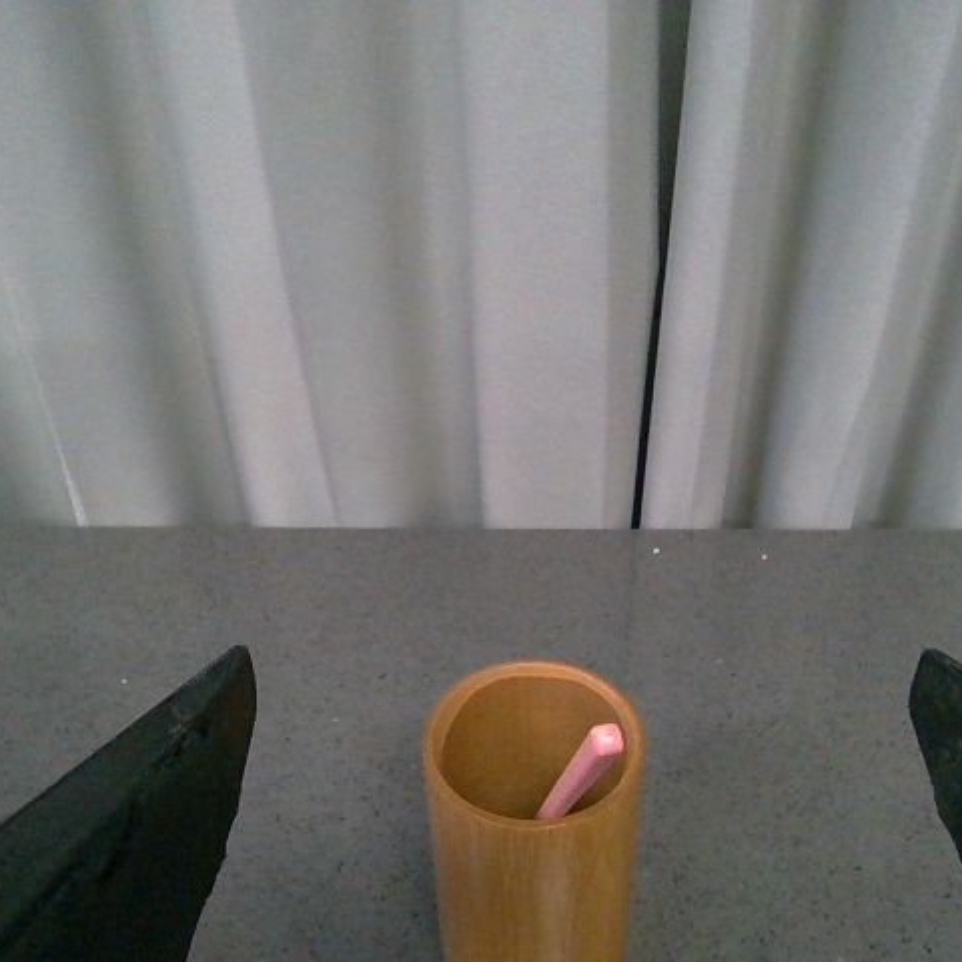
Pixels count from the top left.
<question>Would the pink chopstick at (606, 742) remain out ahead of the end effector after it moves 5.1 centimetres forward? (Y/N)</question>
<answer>Y</answer>
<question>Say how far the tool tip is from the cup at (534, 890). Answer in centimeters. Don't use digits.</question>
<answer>Twenty centimetres</answer>
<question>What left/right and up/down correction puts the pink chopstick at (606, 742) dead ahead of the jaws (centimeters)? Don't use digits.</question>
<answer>Right by two centimetres and down by eight centimetres</answer>
